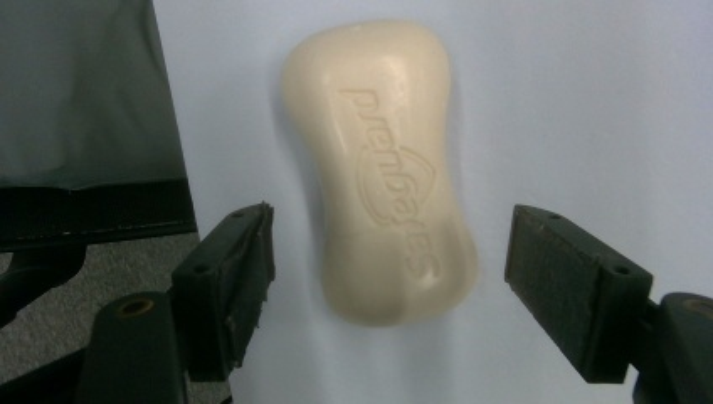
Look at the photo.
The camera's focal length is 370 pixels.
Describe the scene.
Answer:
A cream-coloured bar with a narrow middle lies on a plain white surface, between two dark gripper fingers. To the left, past the edge of the white surface, there is a dark grey and black object above a speckled grey floor.
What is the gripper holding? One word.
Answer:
Nothing
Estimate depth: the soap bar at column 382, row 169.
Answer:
10.8 centimetres
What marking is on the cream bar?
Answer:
Engraved lettering and a curved emblem
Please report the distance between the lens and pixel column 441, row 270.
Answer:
11.3 centimetres
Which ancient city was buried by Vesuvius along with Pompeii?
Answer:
Herculaneum
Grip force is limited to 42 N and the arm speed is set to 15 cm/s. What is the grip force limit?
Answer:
The grip force limit is 42 N.
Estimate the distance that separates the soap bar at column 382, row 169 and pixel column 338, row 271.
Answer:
3.5 centimetres
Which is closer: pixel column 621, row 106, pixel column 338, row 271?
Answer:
Pixel column 338, row 271
